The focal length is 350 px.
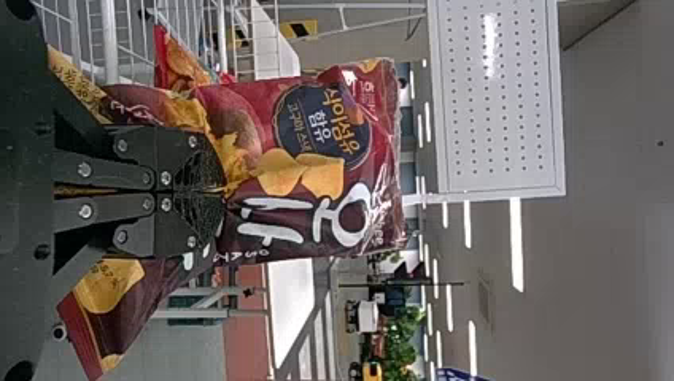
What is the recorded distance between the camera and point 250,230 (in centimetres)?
19.0

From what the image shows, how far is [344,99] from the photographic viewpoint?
209 mm

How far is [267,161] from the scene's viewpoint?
190 mm

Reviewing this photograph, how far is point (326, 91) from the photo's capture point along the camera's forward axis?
210mm

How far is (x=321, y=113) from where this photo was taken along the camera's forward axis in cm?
20.5

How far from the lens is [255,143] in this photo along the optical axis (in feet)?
0.63

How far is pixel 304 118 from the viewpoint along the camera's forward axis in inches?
7.99

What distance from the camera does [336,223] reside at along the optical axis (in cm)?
20.4

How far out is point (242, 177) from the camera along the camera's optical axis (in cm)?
18.5

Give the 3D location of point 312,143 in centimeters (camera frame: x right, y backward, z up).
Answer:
(-1.7, -20.0, 2.6)

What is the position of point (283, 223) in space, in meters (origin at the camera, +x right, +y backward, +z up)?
(-0.033, -0.193, -0.019)

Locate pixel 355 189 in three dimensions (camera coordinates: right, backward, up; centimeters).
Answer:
(0.8, -20.5, 0.0)
